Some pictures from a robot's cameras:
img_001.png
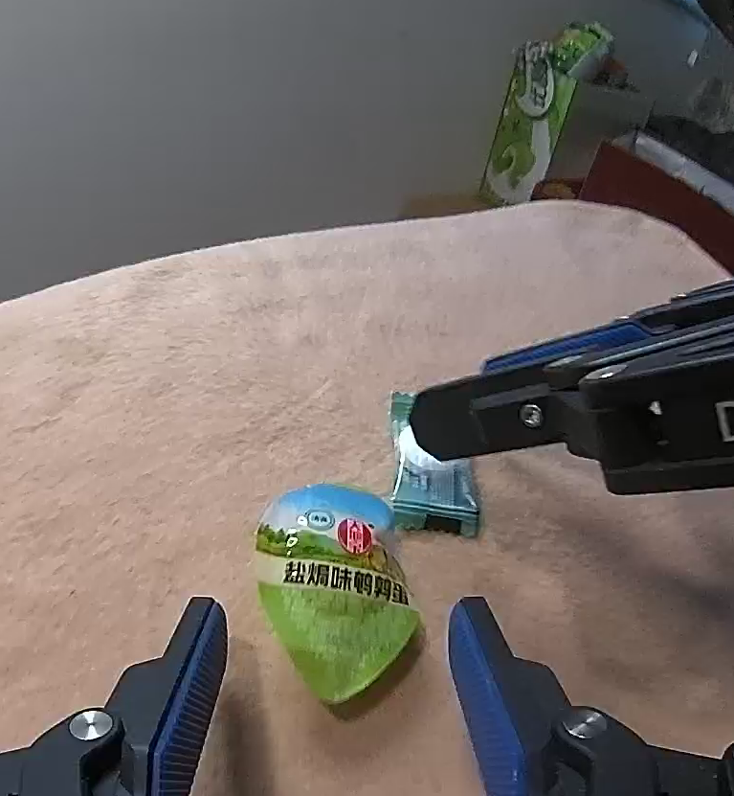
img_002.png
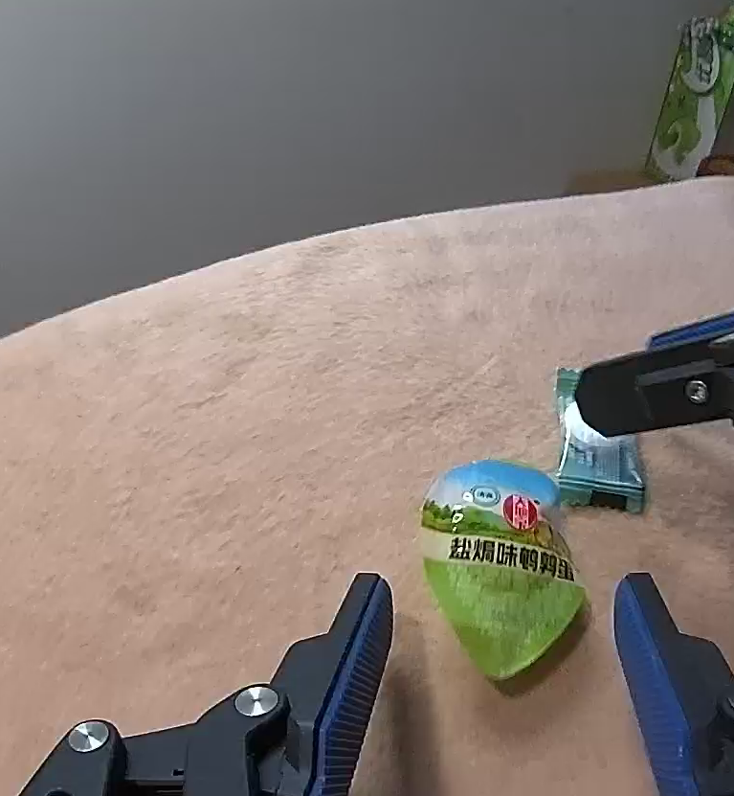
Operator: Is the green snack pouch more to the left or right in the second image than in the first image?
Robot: right
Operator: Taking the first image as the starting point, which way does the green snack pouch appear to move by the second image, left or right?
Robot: right
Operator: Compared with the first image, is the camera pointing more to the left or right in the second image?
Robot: left
